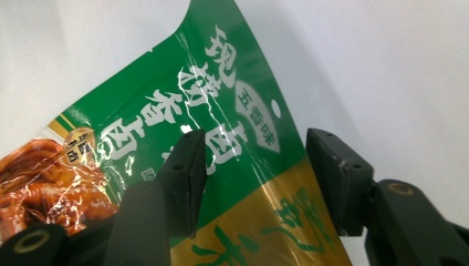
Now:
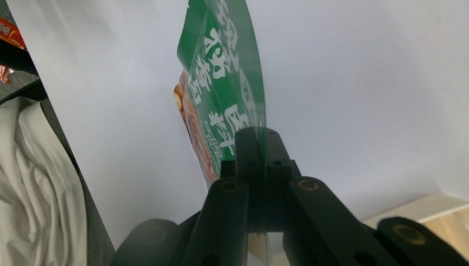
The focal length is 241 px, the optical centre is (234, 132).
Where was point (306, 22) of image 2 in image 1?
[336, 96]
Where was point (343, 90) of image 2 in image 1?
hidden
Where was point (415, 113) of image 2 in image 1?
out of view
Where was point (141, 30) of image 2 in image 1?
[45, 79]
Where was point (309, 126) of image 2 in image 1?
out of view
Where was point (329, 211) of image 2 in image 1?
on the gripper
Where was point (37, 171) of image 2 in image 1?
out of view
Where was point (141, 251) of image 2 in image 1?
on the gripper
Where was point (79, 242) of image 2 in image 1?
out of view
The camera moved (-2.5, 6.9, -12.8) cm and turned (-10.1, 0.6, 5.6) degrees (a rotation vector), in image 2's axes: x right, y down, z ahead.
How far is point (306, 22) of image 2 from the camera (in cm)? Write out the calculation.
In image 1: (336, 96)
Lens distortion: small
With the camera's turn undone = (336, 96) rotated by (10.1, -0.6, -5.6) degrees = (331, 41)
Shift in x = 331 - 306 = 25 px
Pixels from centre = 331 - 234 = 97 px
Depth = (focal length * move right - pixels from centre * move ahead) / shift = (241 * (-2.5) - 97 * (-12.8)) / 25 = (-602.5 - (-1241.6)) / 25 = 639.1 / 25 = 25.6 cm
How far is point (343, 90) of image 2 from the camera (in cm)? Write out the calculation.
In image 1: hidden, so can't triangulate
Depth by eye ~ 25.8 cm
